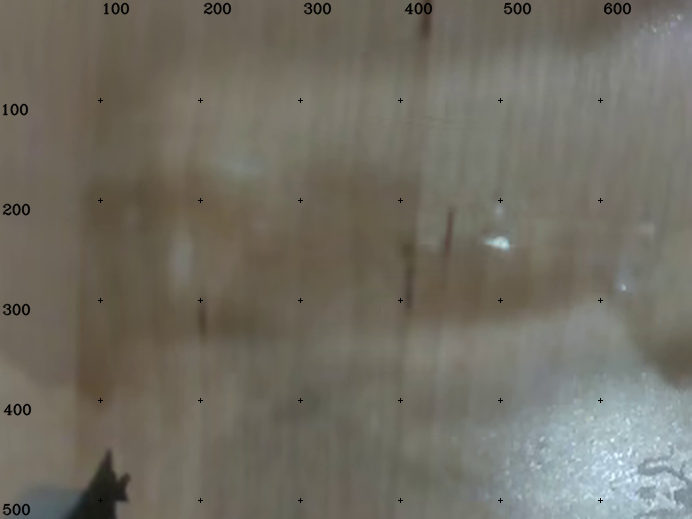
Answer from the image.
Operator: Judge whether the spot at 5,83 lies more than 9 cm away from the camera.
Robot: yes
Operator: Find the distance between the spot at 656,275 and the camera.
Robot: 16.5 cm
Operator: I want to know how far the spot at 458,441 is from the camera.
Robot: 17.3 cm
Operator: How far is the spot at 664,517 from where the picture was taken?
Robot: 17.6 cm
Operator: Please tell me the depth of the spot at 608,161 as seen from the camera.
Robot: 16.1 cm
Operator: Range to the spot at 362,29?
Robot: 15.7 cm
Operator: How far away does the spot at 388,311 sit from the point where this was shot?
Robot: 16.8 cm
